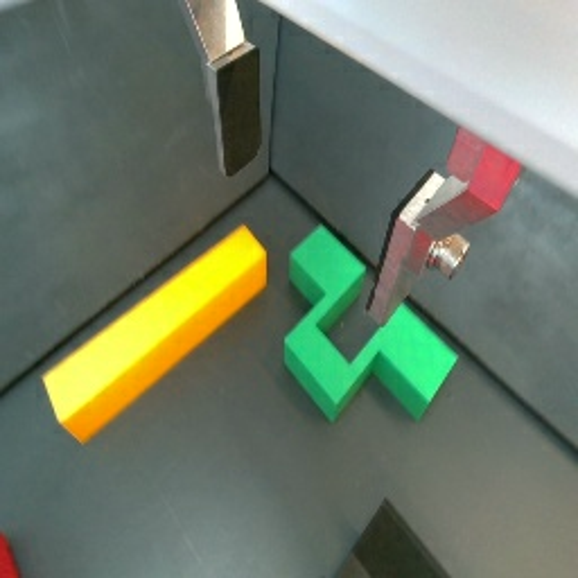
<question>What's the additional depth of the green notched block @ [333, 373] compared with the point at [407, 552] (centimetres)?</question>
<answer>6.2 centimeters</answer>
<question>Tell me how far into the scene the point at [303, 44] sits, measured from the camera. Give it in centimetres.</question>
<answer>41.3 centimeters</answer>
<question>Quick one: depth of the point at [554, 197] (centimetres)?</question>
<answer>29.3 centimeters</answer>
